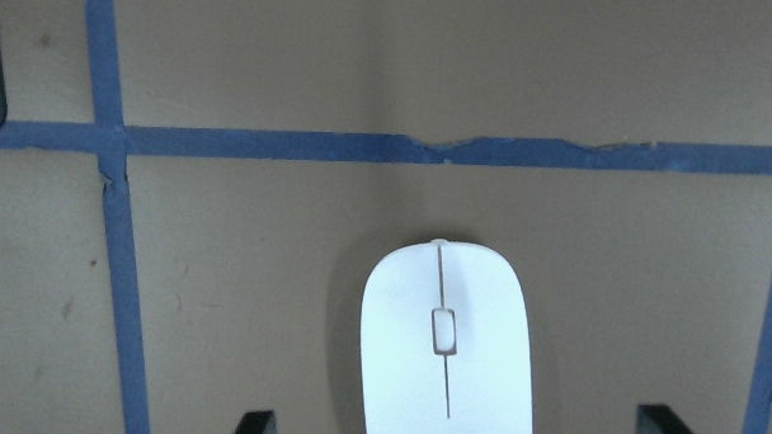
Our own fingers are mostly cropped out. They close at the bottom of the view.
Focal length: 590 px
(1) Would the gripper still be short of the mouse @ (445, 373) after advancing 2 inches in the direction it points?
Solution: no
